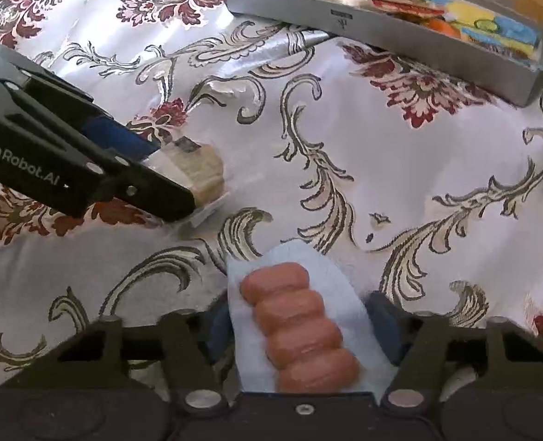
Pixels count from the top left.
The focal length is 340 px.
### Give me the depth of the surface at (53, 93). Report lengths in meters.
0.156 meters

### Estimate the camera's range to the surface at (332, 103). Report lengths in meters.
0.247 meters

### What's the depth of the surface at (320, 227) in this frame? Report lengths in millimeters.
191 millimeters

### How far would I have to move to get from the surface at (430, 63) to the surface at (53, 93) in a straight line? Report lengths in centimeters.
28.0 centimeters

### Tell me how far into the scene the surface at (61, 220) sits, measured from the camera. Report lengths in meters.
0.179 meters

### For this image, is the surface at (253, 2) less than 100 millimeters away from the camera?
no

